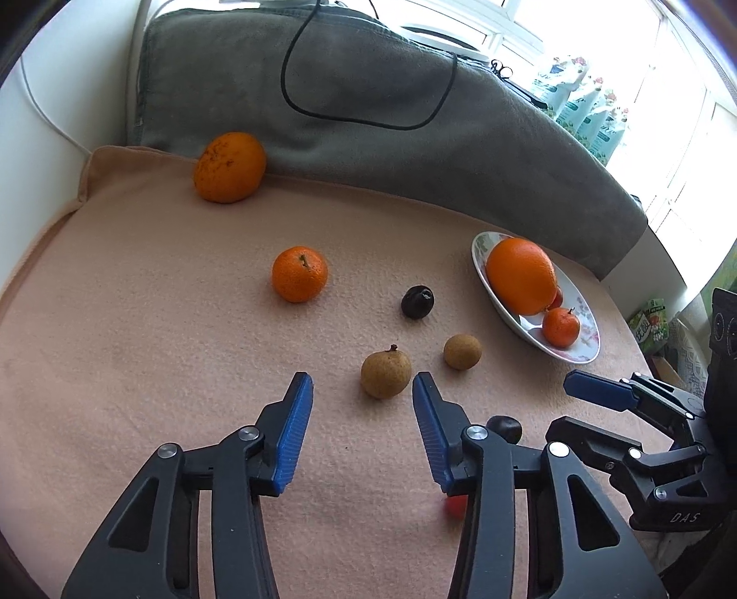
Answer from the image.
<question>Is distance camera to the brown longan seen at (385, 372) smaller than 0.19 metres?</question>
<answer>Yes</answer>
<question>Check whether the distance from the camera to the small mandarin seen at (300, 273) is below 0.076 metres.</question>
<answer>No</answer>
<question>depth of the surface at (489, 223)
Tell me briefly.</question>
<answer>Close to 0.347 metres.</answer>
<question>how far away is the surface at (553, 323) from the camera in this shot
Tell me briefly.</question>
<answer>About 0.224 metres.</answer>
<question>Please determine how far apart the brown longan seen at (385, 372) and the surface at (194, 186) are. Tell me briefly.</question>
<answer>The distance is about 0.258 metres.</answer>
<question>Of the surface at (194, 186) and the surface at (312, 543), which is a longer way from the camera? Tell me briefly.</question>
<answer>The surface at (194, 186) is the more distant one.</answer>
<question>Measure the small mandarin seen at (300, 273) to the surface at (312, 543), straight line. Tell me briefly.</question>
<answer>About 0.148 metres, straight-line.</answer>
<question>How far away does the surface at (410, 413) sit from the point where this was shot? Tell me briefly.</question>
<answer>The camera is 0.154 metres from the surface at (410, 413).</answer>
